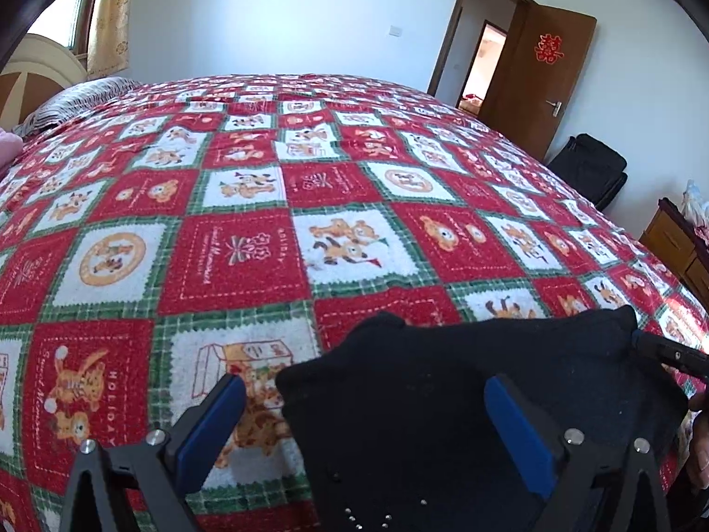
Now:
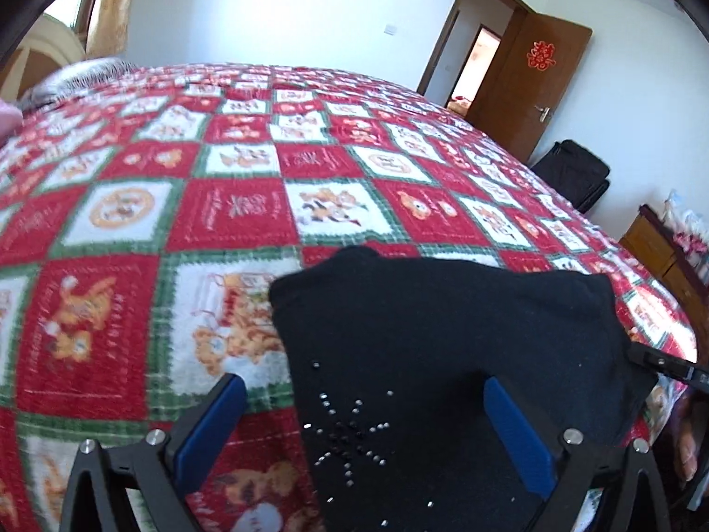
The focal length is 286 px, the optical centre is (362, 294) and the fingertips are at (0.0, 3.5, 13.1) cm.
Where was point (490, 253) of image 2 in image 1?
[524, 286]
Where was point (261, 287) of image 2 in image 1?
[268, 360]
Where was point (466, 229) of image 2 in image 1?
[497, 258]
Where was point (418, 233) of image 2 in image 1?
[447, 270]
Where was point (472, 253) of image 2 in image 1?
[505, 289]
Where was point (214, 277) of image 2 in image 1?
[214, 348]
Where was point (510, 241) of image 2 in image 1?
[542, 266]
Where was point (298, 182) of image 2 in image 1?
[308, 213]
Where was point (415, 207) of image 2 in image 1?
[441, 235]
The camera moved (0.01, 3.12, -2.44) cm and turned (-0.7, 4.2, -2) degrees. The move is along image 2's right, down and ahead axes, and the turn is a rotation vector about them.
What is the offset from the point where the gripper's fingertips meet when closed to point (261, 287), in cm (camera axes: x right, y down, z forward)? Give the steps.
Same point in image 1: (268, 360)
Lens distortion: small
Corrected for the turn = (268, 360) rotated by (0.7, -4.2, 2) degrees = (242, 354)
Shift in y = 354 − 287 = 67 px
Pixels from centre = 354 − 294 = 60 px
Depth = (focal length × move down − pixels from centre × move ahead) ÷ shift = (286 × 3.12 − 60 × (-2.44)) ÷ 67 = (892.32 − (-146.4)) ÷ 67 = 1038.72 ÷ 67 = 15.5 cm
Right of the camera ≈ -5.7 cm
Down from the camera ≈ -0.4 cm
Offset = (right, down, depth) − fingertips = (-5.7, -0.4, 15.5) − (0.0, 3.5, 13.1) = (-5.7, -3.9, 2.4) cm
Between the fingers? no
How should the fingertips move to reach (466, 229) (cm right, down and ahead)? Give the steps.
Same point in image 1: (497, 258)
Lens distortion: small
Corrected for the turn = (497, 258) rotated by (0.7, -4.2, 2) degrees = (474, 260)
Shift in y = 260 − 229 = 31 px
Pixels from centre = 260 − 294 = -34 px
Depth = (focal length × move down − pixels from centre × move ahead) ÷ shift = (286 × 3.12 − (-34) × (-2.44)) ÷ 31 = (892.32 − 82.96) ÷ 31 = 809.36 ÷ 31 = 26.1 cm
Right of the camera ≈ 10.2 cm
Down from the camera ≈ -6.3 cm
Offset = (right, down, depth) − fingertips = (10.2, -6.3, 26.1) − (0.0, 3.5, 13.1) = (10.2, -9.8, 13.0) cm
Between the fingers? no
